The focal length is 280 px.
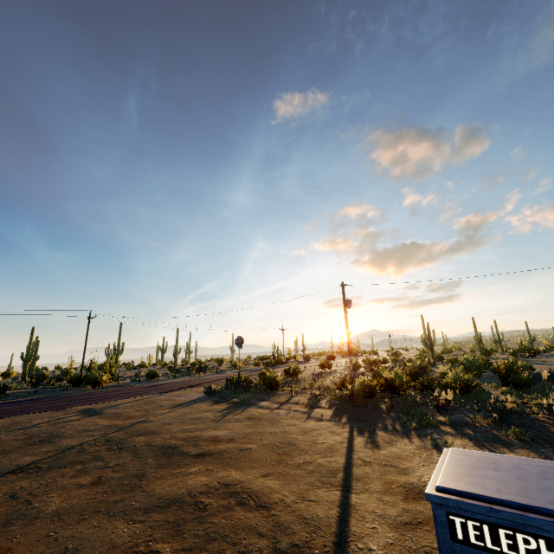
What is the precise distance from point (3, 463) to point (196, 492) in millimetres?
7897

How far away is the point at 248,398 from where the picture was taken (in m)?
20.8

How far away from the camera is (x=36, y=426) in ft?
46.7

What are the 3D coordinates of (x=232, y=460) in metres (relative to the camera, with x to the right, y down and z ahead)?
(-1.51, 6.23, 9.38)

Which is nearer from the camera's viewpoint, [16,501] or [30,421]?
[16,501]

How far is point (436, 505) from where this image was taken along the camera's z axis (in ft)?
5.75

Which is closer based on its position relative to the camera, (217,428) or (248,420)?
(217,428)

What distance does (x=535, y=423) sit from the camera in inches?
495

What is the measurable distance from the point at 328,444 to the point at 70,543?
803 cm

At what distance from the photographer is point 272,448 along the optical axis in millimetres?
10414

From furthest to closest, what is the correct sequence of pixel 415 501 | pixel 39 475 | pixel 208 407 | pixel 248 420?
pixel 208 407 > pixel 248 420 > pixel 39 475 > pixel 415 501

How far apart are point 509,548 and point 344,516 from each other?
5.96m

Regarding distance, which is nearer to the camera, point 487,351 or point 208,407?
point 208,407

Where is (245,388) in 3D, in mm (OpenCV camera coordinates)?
(-2709, 9537, 23750)

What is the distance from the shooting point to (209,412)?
16391 mm

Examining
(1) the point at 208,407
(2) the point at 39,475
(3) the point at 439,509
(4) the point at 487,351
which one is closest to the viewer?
(3) the point at 439,509

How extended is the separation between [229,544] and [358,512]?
2919 mm

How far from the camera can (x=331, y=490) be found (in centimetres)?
728

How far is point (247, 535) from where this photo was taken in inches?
221

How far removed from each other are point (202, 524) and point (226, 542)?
0.87 m

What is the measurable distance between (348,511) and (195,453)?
5.99 metres

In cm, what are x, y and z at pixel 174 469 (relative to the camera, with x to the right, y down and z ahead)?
(-328, 616, 886)

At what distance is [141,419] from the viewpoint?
15.1 metres
